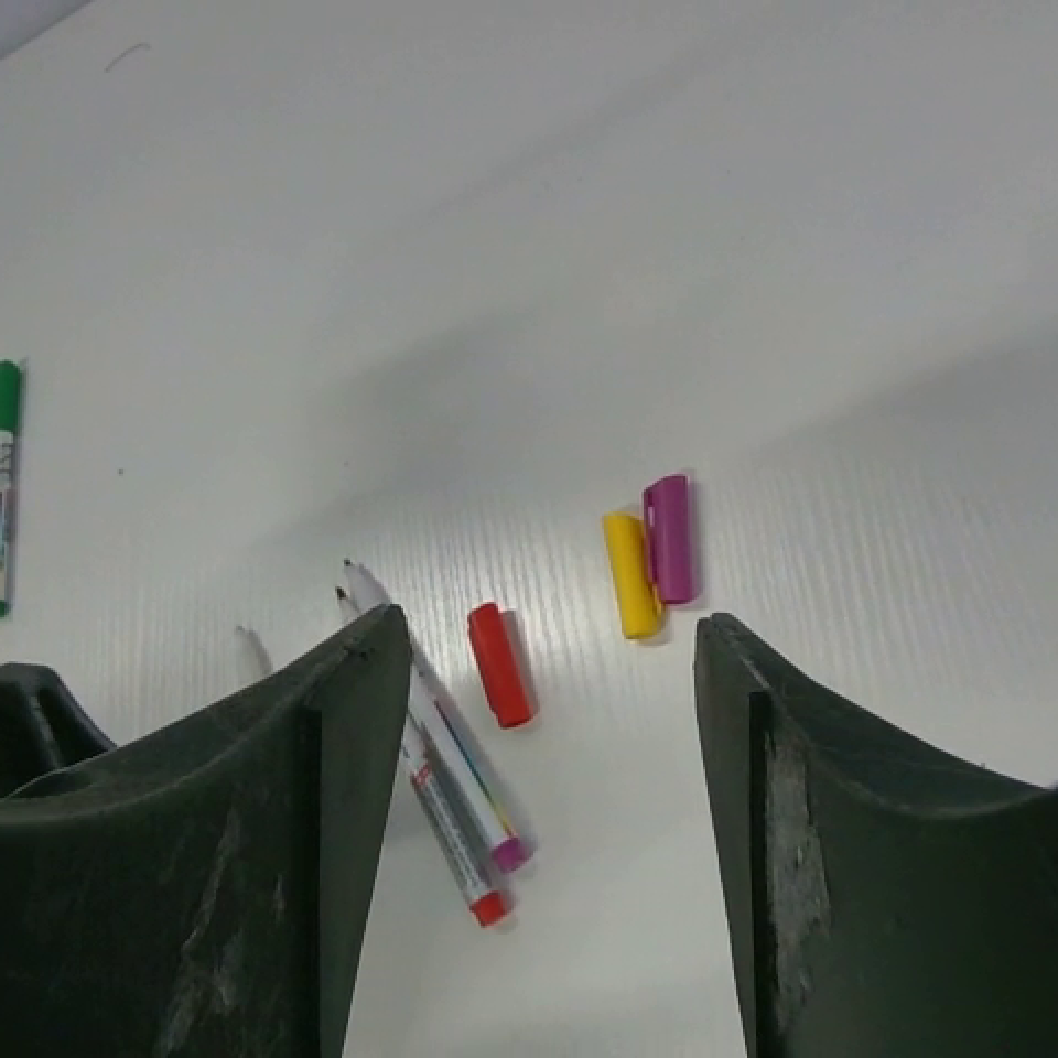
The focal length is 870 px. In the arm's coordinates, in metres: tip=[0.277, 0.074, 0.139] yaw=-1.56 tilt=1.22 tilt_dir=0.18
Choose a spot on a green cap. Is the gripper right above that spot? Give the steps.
Green cap: pixel (7, 373)
Spot straight below the gripper: (755, 697)
Error right in the picture ≈ -0.384 m
Error up in the picture ≈ 0.182 m
Picture right, in the arm's axes = (cos(yaw), sin(yaw)) = (cos(-1.56), sin(-1.56)) = (0.011, -1.000)
Picture up, in the arm's axes = (-sin(yaw), cos(yaw)) = (1.000, 0.011)
Move = error right × picture right + error up × picture up = -0.384 × (0.011, -1.000) + 0.182 × (1.000, 0.011) = (0.178, 0.386) m
New position = tip + move = (0.277, 0.074) + (0.178, 0.386) = (0.455, 0.460) m
Length of the move = √(0.178² + 0.386²) = 0.425 m
Lined up (within 0.02 m)? 0.425 ≥ 0.02, so no
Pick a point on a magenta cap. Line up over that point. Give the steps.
Magenta cap: pixel (668, 497)
Spot straight below the gripper: (755, 697)
Error right in the picture ≈ -0.022 m
Error up in the picture ≈ 0.064 m
Picture right, in the arm's axes = (cos(yaw), sin(yaw)) = (cos(-1.56), sin(-1.56)) = (0.011, -1.000)
Picture up, in the arm's axes = (-sin(yaw), cos(yaw)) = (1.000, 0.011)
Move = error right × picture right + error up × picture up = -0.022 × (0.011, -1.000) + 0.064 × (1.000, 0.011) = (0.064, 0.023) m
New position = tip + move = (0.277, 0.074) + (0.064, 0.023) = (0.341, 0.097) m
Length of the move = √(0.064² + 0.023²) = 0.068 m
Lined up before the move (within 0.02 m)? 0.068 ≥ 0.02, so no
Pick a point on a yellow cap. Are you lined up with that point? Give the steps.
Yellow cap: pixel (640, 607)
Spot straight below the gripper: (755, 697)
Error right in the picture ≈ -0.034 m
Error up in the picture ≈ 0.029 m
Picture right, in the arm's axes = (cos(yaw), sin(yaw)) = (cos(-1.56), sin(-1.56)) = (0.011, -1.000)
Picture up, in the arm's axes = (-sin(yaw), cos(yaw)) = (1.000, 0.011)
Move = error right × picture right + error up × picture up = -0.034 × (0.011, -1.000) + 0.029 × (1.000, 0.011) = (0.029, 0.034) m
New position = tip + move = (0.277, 0.074) + (0.029, 0.034) = (0.306, 0.108) m
Length of the move = √(0.029² + 0.034²) = 0.045 m
Lined up (within 0.02 m)? 0.045 ≥ 0.02, so no
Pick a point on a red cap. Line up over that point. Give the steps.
Red cap: pixel (492, 649)
Spot straight below the gripper: (755, 697)
Error right in the picture ≈ -0.087 m
Error up in the picture ≈ 0.019 m
Picture right, in the arm's axes = (cos(yaw), sin(yaw)) = (cos(-1.56), sin(-1.56)) = (0.011, -1.000)
Picture up, in the arm's axes = (-sin(yaw), cos(yaw)) = (1.000, 0.011)
Move = error right × picture right + error up × picture up = -0.087 × (0.011, -1.000) + 0.019 × (1.000, 0.011) = (0.018, 0.087) m
New position = tip + move = (0.277, 0.074) + (0.018, 0.087) = (0.295, 0.161) m
Length of the move = √(0.018² + 0.087²) = 0.089 m
Lined up before the move (within 0.02 m)? 0.089 ≥ 0.02, so no
